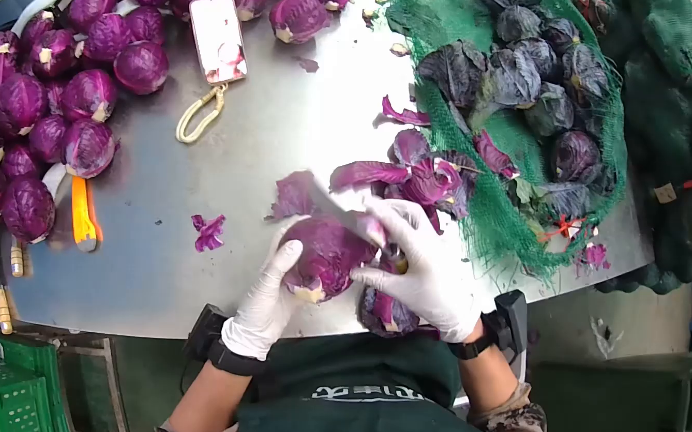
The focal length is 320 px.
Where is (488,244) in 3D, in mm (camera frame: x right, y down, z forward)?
(217, 42, 446)

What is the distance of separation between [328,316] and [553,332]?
1.423 metres

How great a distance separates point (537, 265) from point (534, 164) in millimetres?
213

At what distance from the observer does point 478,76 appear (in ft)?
1.498

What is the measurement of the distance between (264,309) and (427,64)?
1.520 feet

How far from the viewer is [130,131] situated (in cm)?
43.2

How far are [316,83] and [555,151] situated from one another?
0.471m

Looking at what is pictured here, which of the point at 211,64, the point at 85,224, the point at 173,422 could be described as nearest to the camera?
the point at 173,422

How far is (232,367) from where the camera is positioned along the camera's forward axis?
11.46 inches

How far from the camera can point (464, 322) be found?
29.4 centimetres

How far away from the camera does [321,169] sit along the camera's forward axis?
0.458 metres

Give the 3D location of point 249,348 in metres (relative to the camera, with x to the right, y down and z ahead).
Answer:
(-0.097, 0.137, 0.296)

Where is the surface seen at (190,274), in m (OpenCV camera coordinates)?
(-0.216, 0.082, 0.399)

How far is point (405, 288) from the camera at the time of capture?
0.293 m

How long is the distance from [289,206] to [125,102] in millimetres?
371

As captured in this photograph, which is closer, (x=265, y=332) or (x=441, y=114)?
(x=265, y=332)

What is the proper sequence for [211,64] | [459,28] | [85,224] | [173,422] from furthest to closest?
[459,28]
[211,64]
[85,224]
[173,422]

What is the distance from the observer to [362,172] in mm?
457

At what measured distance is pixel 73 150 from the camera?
32.2 centimetres

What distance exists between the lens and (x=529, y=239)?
43.4 centimetres

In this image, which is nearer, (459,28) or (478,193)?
(478,193)

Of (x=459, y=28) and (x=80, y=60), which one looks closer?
(x=80, y=60)

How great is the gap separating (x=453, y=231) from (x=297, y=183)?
25.1cm
